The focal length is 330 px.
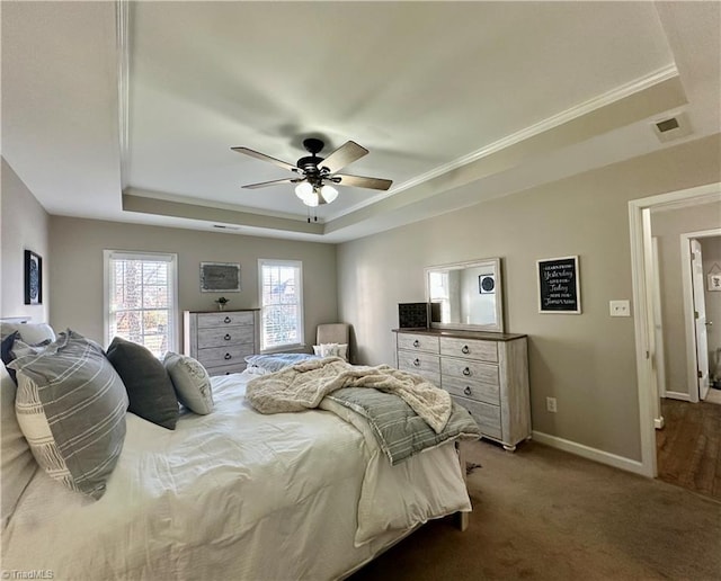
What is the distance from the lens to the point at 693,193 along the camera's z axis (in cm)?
226

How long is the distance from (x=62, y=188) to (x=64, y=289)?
4.67 feet

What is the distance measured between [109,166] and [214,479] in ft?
8.00

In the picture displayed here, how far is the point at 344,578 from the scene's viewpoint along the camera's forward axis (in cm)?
148

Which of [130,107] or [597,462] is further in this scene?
[597,462]

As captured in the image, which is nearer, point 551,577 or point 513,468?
point 551,577

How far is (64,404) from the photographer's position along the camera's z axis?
107 centimetres

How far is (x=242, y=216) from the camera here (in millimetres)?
4371

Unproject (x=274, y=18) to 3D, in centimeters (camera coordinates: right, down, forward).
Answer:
(-39, -124, 150)

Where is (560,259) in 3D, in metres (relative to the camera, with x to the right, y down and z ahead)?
(1.78, -0.28, 2.95)

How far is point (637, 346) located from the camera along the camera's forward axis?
2.53 metres

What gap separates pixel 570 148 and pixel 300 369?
8.20 feet

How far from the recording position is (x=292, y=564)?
1.30 metres

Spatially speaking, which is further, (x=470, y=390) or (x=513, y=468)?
(x=470, y=390)

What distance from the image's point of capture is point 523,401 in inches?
120

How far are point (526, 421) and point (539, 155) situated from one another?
2.32 meters

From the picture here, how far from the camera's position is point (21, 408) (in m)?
1.04

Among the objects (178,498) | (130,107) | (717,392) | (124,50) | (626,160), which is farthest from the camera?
(717,392)

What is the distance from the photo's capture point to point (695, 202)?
2500 millimetres

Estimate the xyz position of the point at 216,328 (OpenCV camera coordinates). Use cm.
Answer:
(-185, 49, 426)

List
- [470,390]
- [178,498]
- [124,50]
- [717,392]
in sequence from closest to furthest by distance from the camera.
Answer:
[178,498] → [124,50] → [470,390] → [717,392]

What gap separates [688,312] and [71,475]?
5622 mm

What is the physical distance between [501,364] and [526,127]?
1.92 meters
